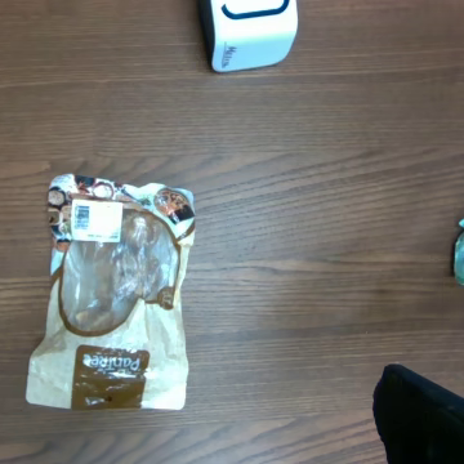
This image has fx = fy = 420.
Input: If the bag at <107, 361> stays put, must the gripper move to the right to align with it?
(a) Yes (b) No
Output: b
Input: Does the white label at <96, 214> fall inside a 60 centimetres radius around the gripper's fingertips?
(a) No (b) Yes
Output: b
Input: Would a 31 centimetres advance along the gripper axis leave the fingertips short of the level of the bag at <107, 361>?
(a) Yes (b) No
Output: b
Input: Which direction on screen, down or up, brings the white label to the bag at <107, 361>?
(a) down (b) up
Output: a
